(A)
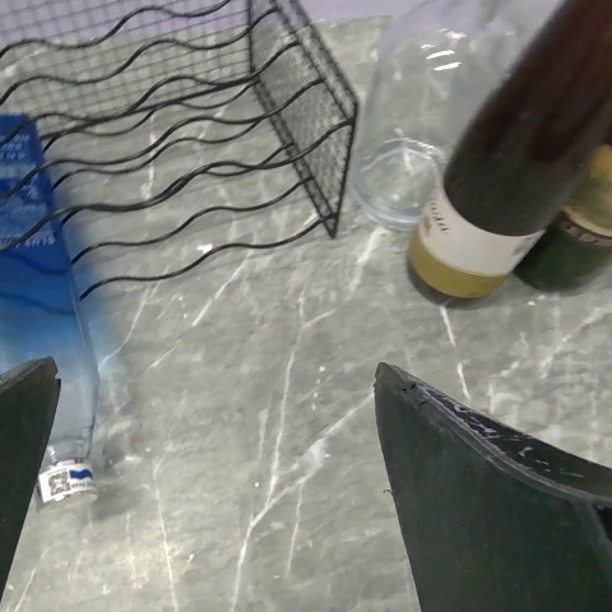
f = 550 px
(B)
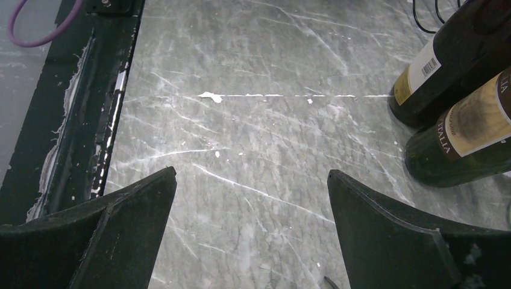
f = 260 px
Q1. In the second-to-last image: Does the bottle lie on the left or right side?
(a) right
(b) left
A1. (a) right

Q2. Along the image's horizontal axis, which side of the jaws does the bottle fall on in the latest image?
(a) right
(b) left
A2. (a) right

